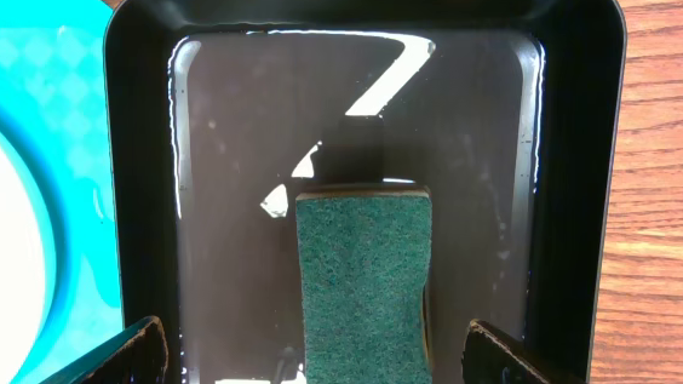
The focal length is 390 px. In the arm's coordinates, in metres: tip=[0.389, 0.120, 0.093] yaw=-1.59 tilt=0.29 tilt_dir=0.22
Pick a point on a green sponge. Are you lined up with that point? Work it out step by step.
Green sponge: at (362, 228)
Going straight down, the gripper lands at: (324, 258)
Offset right in the image ≈ 0.015 m
Offset up in the image ≈ 0.012 m
Image right, in the arm's axes = (cos(yaw), sin(yaw)) = (cos(-1.59), sin(-1.59)) = (-0.019, -1.000)
Image up, in the arm's axes = (-sin(yaw), cos(yaw)) = (1.000, -0.019)
Move = offset right * image right + offset up * image up = 0.015 * (-0.019, -1.000) + 0.012 * (1.000, -0.019) = (0.012, -0.015) m
New position = tip + move = (0.389, 0.120) + (0.012, -0.015) = (0.401, 0.105) m
Distance to move = sqrt(0.012^2 + (-0.015)^2) = 0.019 m
Lined up (within 0.02 m)? 0.019 < 0.02, so yes
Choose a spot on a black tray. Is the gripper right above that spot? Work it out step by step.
Black tray: at (562, 13)
Going straight down, the gripper lands at: (324, 258)
Offset right in the image ≈ 0.088 m
Offset up in the image ≈ 0.096 m
Image right, in the arm's axes = (cos(yaw), sin(yaw)) = (cos(-1.59), sin(-1.59)) = (-0.019, -1.000)
Image up, in the arm's axes = (-sin(yaw), cos(yaw)) = (1.000, -0.019)
Move = offset right * image right + offset up * image up = 0.088 * (-0.019, -1.000) + 0.096 * (1.000, -0.019) = (0.094, -0.090) m
New position = tip + move = (0.389, 0.120) + (0.094, -0.090) = (0.483, 0.030) m
Distance to move = sqrt(0.094^2 + (-0.090)^2) = 0.130 m
Lined up (within 0.02 m)? 0.130 >= 0.02, so no
